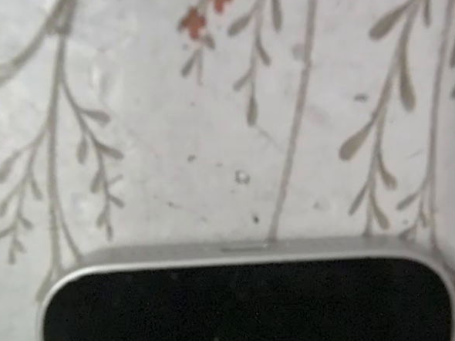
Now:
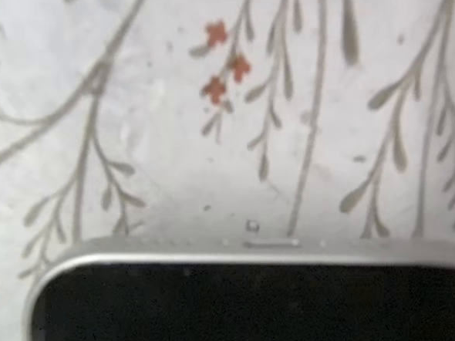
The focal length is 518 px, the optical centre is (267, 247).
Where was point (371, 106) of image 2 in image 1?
[373, 35]
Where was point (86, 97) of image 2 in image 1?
[52, 37]
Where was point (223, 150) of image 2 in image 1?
[206, 93]
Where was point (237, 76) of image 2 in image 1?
[217, 6]
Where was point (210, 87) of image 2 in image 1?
[187, 20]
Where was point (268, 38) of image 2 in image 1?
out of view
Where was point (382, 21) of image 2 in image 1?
out of view
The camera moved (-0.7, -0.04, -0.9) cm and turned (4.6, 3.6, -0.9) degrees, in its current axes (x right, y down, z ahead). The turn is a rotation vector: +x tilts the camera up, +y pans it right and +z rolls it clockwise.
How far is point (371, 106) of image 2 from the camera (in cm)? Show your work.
In image 1: (373, 35)
Lens distortion: small, but non-square pixels can throw off triangulation
Estimated depth ≈ 9.4 cm
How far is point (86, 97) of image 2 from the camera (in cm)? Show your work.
In image 1: (52, 37)
Lens distortion: small, but non-square pixels can throw off triangulation
Estimated depth ≈ 9.0 cm
